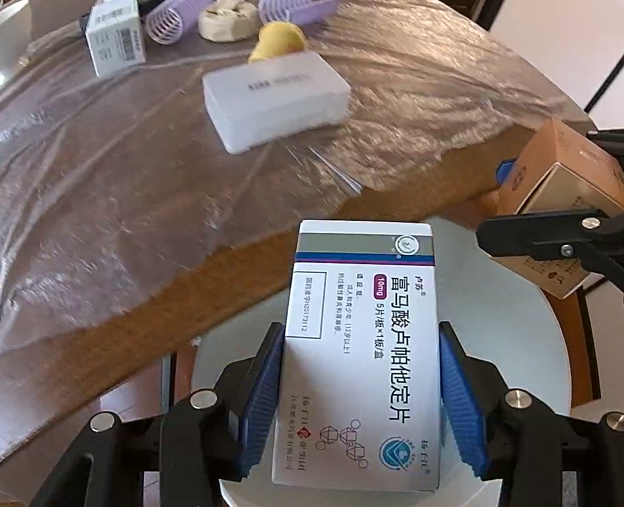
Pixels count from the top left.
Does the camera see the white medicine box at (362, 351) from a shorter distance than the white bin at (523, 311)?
yep
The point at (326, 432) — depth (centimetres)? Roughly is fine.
9 cm
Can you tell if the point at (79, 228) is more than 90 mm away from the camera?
yep
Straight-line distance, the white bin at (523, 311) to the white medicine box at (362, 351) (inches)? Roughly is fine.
8 in
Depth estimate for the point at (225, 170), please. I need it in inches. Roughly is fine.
7 in
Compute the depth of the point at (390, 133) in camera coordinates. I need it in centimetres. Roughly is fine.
21 cm
